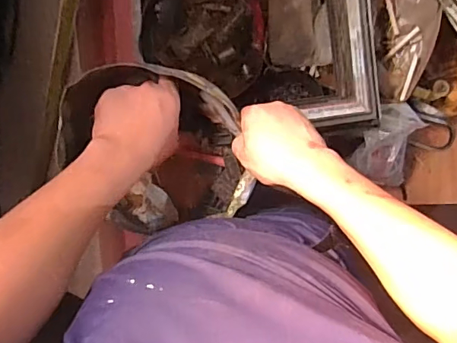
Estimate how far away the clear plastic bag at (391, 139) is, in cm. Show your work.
Edges: (413, 109), (370, 179)
True span ≈ 16.9 cm
Span in pixels = √((413 − 370)² + (179 − 109)²) = 82 px
Focal length ≈ 460 px
Depth = focal length × true span ÷ span in pixels = 460 × 16.9 ÷ 82 = 94.8 cm
